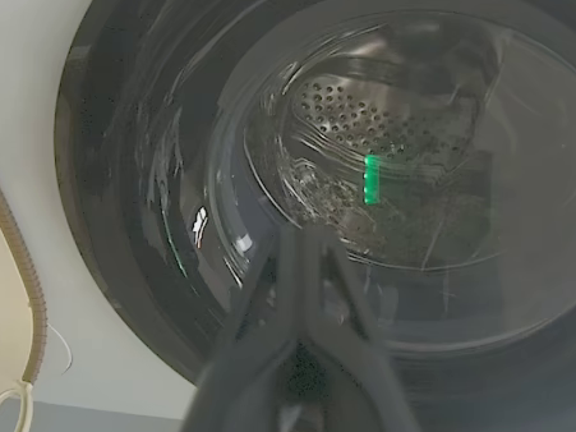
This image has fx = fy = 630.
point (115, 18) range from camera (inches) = 14
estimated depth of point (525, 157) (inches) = 17
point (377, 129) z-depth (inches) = 18
